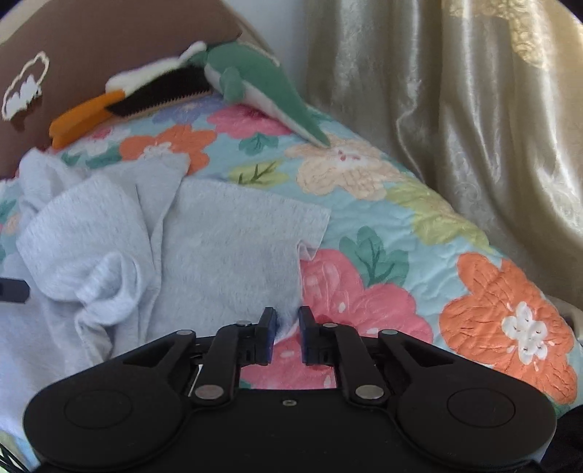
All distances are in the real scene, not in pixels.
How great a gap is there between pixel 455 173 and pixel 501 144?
0.378 feet

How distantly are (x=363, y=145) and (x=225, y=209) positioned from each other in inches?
8.56

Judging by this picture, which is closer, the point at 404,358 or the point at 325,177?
the point at 404,358

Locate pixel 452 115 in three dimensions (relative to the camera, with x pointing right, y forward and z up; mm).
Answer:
(282, 363, 241)

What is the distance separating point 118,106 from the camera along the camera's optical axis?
0.381m

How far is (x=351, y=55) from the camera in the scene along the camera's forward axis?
21.06 inches

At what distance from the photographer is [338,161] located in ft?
0.991

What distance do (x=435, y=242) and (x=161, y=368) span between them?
0.816ft

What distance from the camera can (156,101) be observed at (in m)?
0.428

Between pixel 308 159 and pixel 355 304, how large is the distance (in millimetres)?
183

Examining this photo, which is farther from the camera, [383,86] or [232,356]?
[383,86]

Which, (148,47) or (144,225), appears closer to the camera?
(144,225)

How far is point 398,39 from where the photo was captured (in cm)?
40.3

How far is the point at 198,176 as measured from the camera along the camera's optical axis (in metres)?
0.293

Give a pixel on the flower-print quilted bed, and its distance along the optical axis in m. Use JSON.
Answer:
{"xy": [418, 255], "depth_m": 0.228}

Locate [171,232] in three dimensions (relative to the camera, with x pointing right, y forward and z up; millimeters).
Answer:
(-96, 209, 18)

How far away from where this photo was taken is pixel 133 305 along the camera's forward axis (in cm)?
15.8

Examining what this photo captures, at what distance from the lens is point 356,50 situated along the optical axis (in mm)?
517
